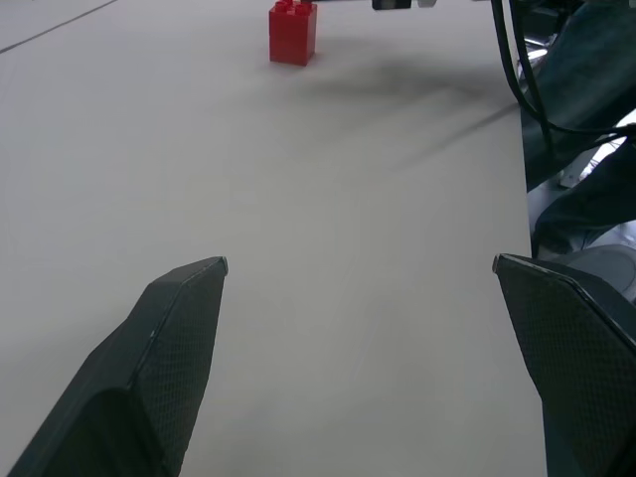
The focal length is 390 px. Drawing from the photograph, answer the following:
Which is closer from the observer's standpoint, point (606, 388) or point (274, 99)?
point (606, 388)

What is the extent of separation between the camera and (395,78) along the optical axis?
0.944ft

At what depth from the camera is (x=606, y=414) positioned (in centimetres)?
6.3

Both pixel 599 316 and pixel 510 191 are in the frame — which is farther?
pixel 510 191

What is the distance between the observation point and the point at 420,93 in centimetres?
27.5

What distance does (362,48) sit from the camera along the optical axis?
31.7 centimetres

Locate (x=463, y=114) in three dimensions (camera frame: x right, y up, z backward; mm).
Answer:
(97, 84, -261)

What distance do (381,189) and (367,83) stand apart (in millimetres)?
114

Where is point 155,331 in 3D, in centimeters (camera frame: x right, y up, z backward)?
(-2.6, -1.5, -6.3)

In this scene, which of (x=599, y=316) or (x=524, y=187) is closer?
(x=599, y=316)

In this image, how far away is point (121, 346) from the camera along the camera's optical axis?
0.061m

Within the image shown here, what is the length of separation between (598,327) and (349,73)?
264 mm

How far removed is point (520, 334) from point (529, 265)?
1.6cm

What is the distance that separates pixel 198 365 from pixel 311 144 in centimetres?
17.0

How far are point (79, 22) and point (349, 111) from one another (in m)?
0.255

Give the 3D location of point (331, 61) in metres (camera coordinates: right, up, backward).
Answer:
(0.010, 0.138, -0.300)

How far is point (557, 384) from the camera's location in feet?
0.247

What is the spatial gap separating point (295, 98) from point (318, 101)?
0.015 m

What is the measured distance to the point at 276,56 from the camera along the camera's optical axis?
0.294m

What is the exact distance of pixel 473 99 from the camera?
274 millimetres

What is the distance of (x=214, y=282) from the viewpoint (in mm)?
92
